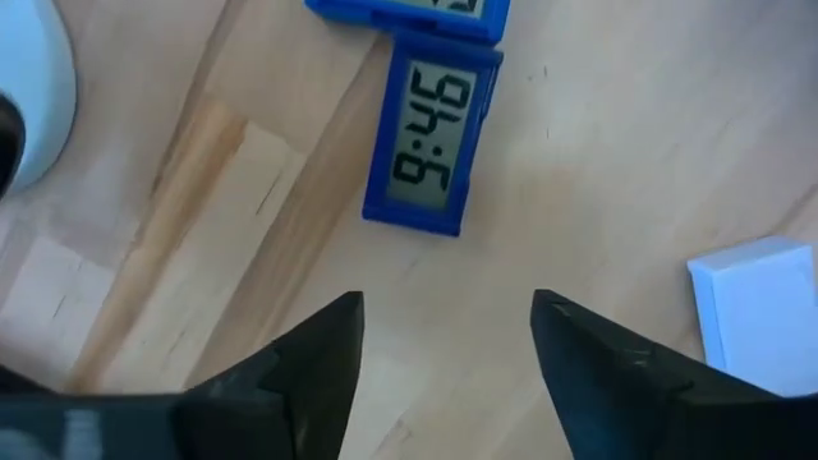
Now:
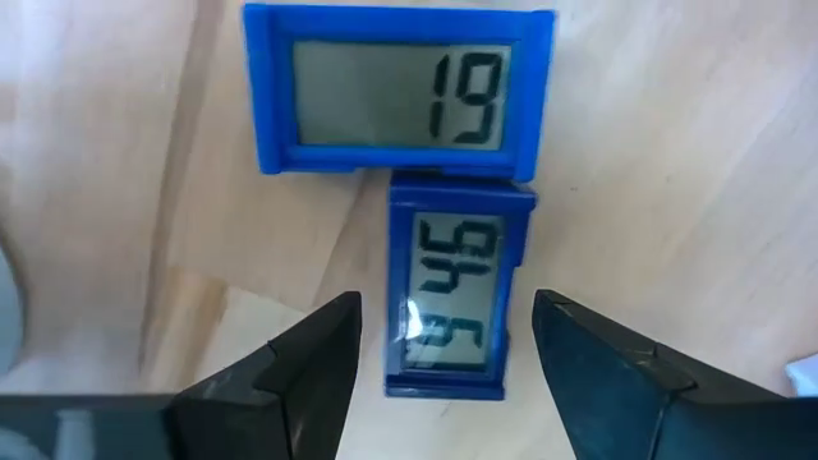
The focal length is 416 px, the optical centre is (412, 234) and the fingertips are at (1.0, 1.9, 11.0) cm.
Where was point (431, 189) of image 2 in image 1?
[427, 39]
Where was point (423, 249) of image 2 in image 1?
[413, 93]
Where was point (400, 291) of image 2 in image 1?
[389, 124]
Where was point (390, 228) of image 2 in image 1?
[390, 66]
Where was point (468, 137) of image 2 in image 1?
[459, 5]
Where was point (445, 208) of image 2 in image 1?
[434, 60]
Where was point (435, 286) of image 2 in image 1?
[417, 128]
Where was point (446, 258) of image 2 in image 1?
[429, 105]
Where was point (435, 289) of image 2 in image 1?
[417, 130]
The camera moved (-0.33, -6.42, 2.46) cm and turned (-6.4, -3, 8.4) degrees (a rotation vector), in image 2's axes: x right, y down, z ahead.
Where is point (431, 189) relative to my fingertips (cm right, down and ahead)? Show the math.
Same point in image 1: (427, 39)
Lens distortion: small
Without the rotation = (427, 39) rotated by (6.4, 3, -8.4) degrees = (416, -23)
Parallax in y = -23 - 189 = -212 px
Pixels from centre = -23 - 234 = -257 px
Depth = (focal length * move down - pixels from centre * move ahead) / parallax = (416 * (-6.42) - (-257) * 2.46) / (-212) = (-2670.72 - (-632.22)) / (-212) = -2038.5 / (-212) = 9.6 cm
Right of the camera = (x - centre x) * depth / focal length = (431 - 412) * 9.6 / 416 = 0.4 cm
Down from the camera = (y - centre y) * depth / focal length = (189 - 234) * 9.6 / 416 = -1.0 cm
From the fingertips = (right, down, depth) - fingertips = (0.4, -1.0, 9.6) - (1.0, 1.9, 11.0) = (-0.6, -2.9, -1.4) cm
Would closing now pinch that exact spot? no
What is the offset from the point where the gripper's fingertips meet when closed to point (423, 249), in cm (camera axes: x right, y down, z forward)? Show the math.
Same point in image 1: (413, 93)
Lens distortion: small
Without the rotation = (413, 93) rotated by (6.4, 3, -8.4) degrees = (410, 39)
Parallax in y = 39 - 249 = -210 px
Pixels from centre = 39 - 234 = -195 px
Depth = (focal length * move down - pixels from centre * move ahead) / parallax = (416 * (-6.42) - (-195) * 2.46) / (-210) = (-2670.72 - (-479.7)) / (-210) = -2191.02 / (-210) = 10.4 cm
Right of the camera = (x - centre x) * depth / focal length = (423 - 412) * 10.4 / 416 = 0.3 cm
Down from the camera = (y - centre y) * depth / focal length = (249 - 234) * 10.4 / 416 = 0.4 cm
From the fingertips = (right, down, depth) - fingertips = (0.3, 0.4, 10.4) - (1.0, 1.9, 11.0) = (-0.7, -1.5, -0.6) cm
Would closing now pinch that exact spot? maybe
